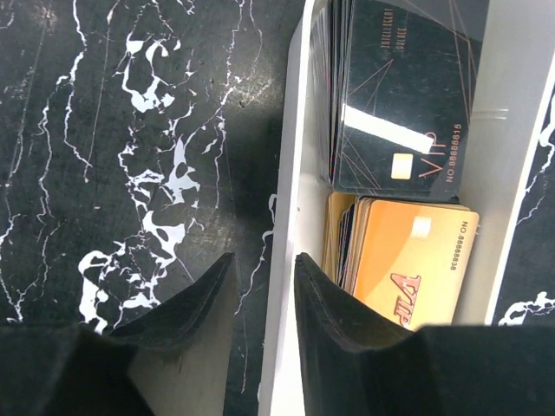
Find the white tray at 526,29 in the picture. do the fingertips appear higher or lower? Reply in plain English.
In the picture, the fingertips appear lower than the white tray at 526,29.
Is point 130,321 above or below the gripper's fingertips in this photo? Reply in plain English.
Point 130,321 appears below the gripper's fingertips in the photo.
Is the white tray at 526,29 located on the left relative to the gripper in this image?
no
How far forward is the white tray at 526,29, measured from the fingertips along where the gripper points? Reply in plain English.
Roughly 3.0 inches ahead of the tips.
